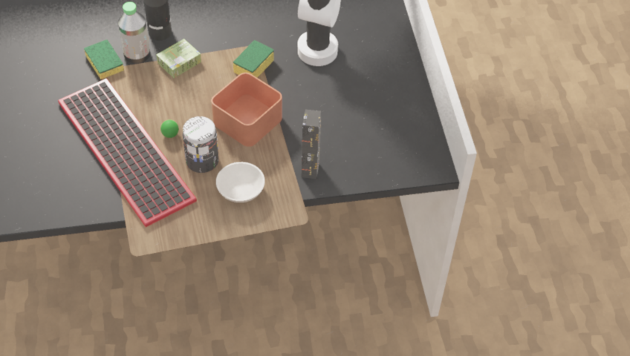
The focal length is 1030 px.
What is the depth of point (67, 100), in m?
2.455
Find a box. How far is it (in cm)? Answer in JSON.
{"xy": [310, 143], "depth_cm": 225.3}
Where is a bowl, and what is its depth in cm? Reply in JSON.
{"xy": [240, 182], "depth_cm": 233.6}
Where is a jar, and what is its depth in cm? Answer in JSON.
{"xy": [200, 144], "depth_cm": 227.2}
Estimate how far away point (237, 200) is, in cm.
226.6
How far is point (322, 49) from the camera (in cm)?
254.9
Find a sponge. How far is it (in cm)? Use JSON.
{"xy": [104, 58], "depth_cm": 252.9}
